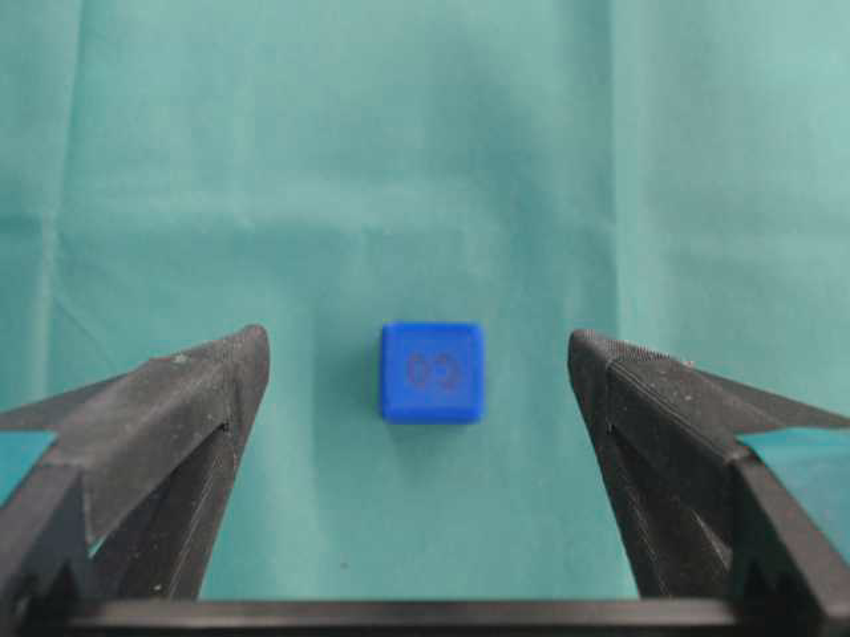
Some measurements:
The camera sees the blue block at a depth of 12.4 inches.
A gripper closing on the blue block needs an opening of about 1.5 inches.
